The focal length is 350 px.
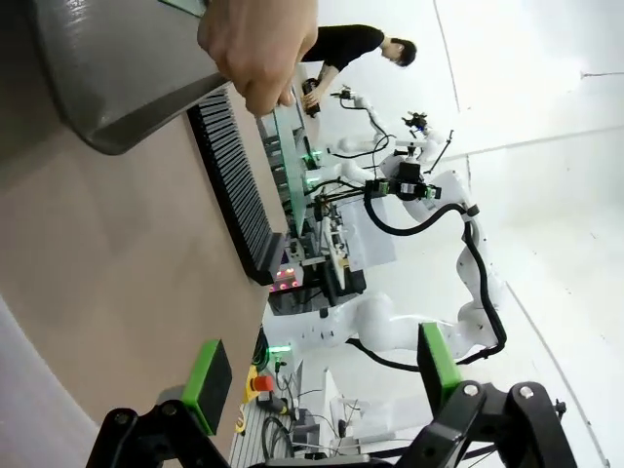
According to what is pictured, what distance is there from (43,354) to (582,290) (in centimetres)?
452.1

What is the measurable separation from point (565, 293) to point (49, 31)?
448.5 centimetres

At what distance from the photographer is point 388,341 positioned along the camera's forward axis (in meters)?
0.895

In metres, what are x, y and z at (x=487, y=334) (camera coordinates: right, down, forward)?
(0.476, 0.260, 0.856)

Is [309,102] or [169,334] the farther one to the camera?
[309,102]

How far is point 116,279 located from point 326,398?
1116 millimetres

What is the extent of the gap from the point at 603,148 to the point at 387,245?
4.396 meters

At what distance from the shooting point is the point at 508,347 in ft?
9.916

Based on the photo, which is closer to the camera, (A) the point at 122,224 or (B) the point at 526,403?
(B) the point at 526,403

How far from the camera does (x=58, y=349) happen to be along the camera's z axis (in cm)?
21.4

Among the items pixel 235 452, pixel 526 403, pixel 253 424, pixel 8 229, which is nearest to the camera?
pixel 526 403

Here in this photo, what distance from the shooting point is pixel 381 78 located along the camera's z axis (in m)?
3.849

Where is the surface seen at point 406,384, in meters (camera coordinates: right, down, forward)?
(0.914, 1.409, 3.149)

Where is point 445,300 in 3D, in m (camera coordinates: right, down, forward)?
(1.592, 0.736, 3.979)

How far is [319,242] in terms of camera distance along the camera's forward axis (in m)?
2.707

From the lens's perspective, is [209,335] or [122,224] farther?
[209,335]

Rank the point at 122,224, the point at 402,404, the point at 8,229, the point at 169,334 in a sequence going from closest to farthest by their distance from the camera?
the point at 8,229
the point at 122,224
the point at 169,334
the point at 402,404

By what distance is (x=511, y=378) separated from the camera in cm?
269.3

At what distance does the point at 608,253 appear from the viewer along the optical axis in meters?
3.502

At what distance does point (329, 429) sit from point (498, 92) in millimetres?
4359

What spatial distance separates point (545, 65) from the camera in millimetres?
3560

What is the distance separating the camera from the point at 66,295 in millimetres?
238

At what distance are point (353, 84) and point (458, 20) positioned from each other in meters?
1.570
